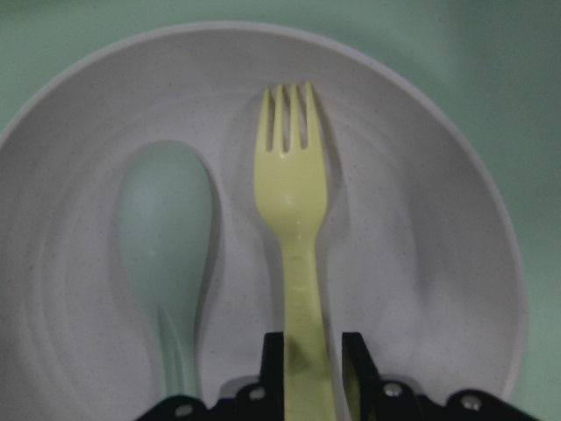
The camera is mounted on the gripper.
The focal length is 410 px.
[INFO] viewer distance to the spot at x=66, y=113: 136 millimeters.
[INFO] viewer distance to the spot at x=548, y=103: 150 millimeters.
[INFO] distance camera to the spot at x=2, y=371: 153 millimeters.
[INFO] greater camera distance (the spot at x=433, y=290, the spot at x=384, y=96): The spot at x=433, y=290.
